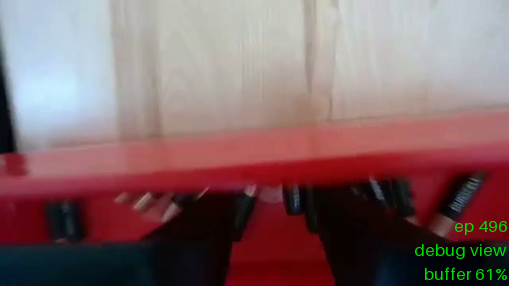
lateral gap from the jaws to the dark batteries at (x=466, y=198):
9.7 cm right
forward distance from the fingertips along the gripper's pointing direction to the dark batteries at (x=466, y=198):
1.6 cm
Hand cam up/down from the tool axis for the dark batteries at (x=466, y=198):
down
